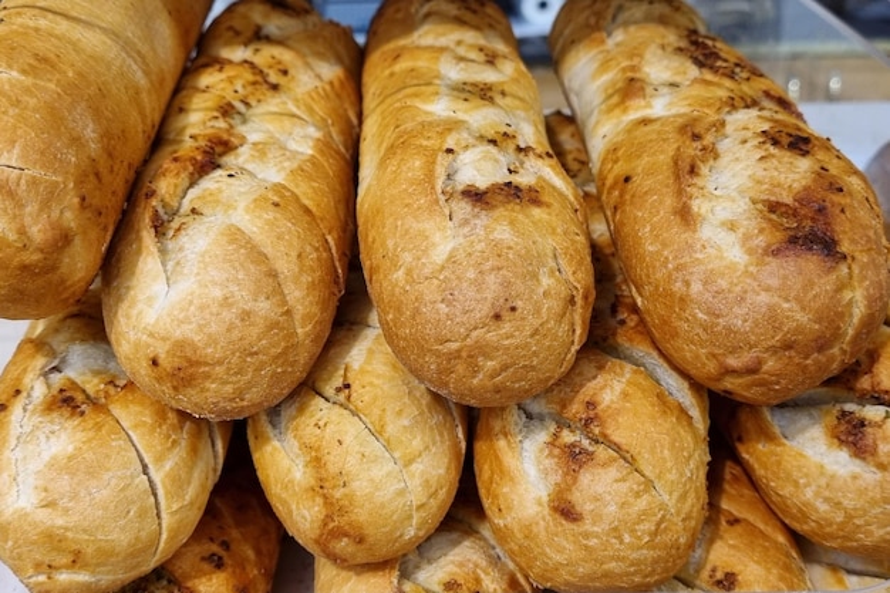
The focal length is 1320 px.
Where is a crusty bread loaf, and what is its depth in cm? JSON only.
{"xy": [358, 448], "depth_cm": 42.6}
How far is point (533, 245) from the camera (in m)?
0.41
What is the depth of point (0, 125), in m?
0.39
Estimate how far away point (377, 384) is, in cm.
44.1
